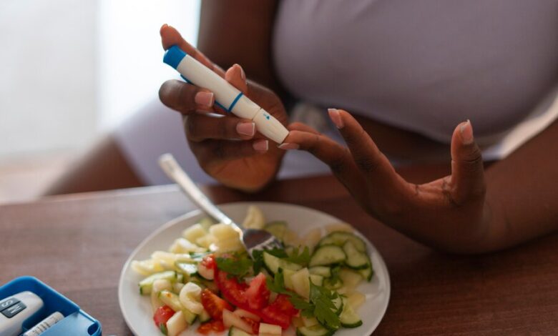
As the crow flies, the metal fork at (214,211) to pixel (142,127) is 20 cm.
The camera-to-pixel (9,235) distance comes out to 77 cm.
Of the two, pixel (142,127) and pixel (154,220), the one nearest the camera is pixel (154,220).
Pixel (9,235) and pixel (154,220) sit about 12 cm from each other.
